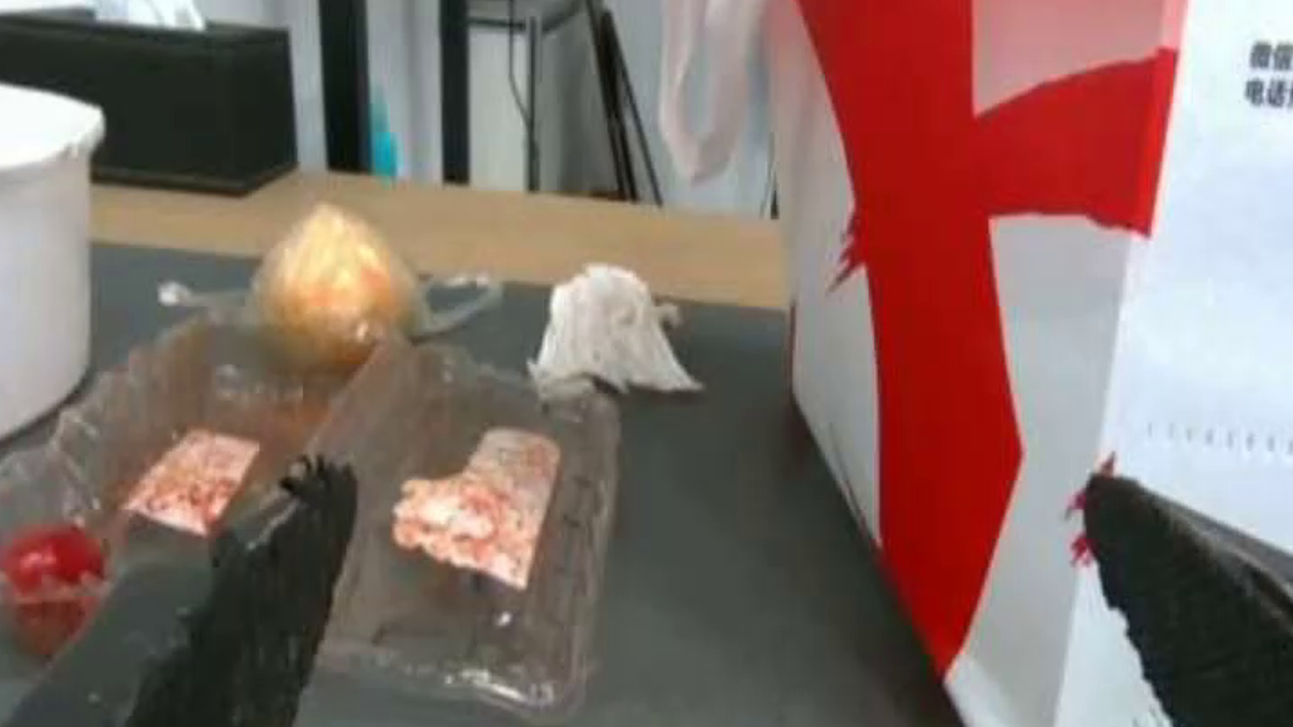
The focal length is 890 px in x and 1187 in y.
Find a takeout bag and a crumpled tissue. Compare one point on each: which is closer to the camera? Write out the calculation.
Takeout bag: at (1230, 258), depth ≈ 22.1 cm
Crumpled tissue: at (606, 332), depth ≈ 53.6 cm
Depths: 22.1 < 53.6
Closer: takeout bag
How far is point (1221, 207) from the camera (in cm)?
21.7
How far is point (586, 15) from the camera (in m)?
2.80
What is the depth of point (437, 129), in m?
1.65
